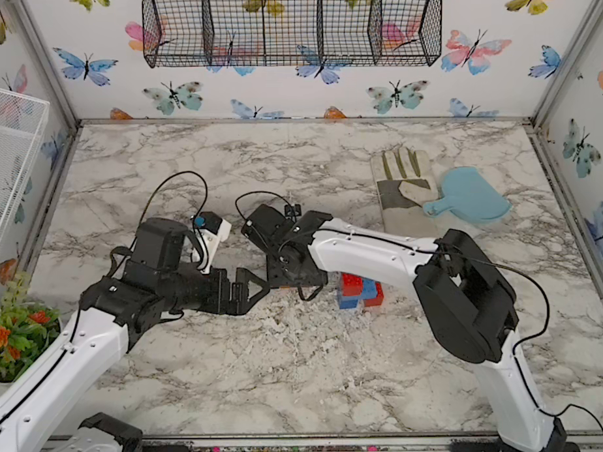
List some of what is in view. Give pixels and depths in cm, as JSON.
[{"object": "grey white work glove", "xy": [413, 170], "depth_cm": 112.3}, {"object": "potted artificial flower plant", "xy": [2, 340], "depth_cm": 69.1}]
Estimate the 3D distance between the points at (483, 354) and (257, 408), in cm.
43.1
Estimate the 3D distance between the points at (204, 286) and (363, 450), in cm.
37.9
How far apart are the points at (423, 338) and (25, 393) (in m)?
0.66
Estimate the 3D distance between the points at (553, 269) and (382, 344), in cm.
39.0
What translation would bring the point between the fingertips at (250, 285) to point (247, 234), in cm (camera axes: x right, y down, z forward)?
-0.3, -8.4, -1.2
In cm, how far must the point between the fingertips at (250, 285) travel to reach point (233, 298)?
9.6
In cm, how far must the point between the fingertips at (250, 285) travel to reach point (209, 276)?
10.4
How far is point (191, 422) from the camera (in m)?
0.80
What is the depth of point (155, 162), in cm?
115.7
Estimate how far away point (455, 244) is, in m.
0.56
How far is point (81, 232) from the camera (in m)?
1.03
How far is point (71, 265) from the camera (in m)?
0.98
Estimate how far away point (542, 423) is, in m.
0.63
